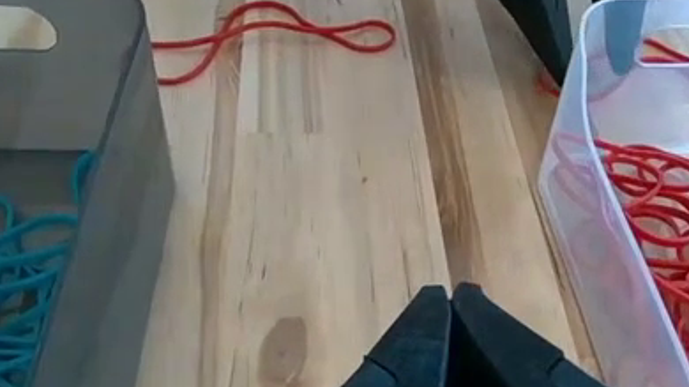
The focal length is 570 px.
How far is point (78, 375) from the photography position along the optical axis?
0.145m

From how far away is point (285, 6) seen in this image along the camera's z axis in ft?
1.069

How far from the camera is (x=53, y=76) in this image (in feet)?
0.751

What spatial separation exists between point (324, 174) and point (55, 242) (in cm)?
10.8

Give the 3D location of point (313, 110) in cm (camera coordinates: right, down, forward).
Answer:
(-1.4, -3.9, 27.9)

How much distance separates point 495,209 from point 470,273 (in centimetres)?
3.5

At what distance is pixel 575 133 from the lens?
0.208 meters

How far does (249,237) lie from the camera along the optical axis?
9.30 inches

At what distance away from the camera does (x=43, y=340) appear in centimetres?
12.5

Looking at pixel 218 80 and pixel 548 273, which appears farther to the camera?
pixel 218 80

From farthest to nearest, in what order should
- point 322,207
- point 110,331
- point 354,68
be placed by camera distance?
point 354,68 → point 322,207 → point 110,331

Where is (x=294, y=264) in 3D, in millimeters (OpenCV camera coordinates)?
(-19, 28, 229)

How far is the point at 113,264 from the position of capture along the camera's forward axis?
16.9 cm

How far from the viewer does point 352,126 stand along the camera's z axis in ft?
0.898

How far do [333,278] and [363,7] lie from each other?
0.564 ft

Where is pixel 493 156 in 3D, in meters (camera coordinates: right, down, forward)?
(0.070, -0.017, 0.265)

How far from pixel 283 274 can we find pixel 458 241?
7.3 centimetres

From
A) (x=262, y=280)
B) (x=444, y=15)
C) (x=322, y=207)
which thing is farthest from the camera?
(x=444, y=15)

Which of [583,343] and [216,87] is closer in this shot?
[583,343]

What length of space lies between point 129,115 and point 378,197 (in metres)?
0.109

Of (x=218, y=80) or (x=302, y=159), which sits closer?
(x=302, y=159)

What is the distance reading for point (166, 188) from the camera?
0.232 metres

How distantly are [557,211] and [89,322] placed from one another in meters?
0.182
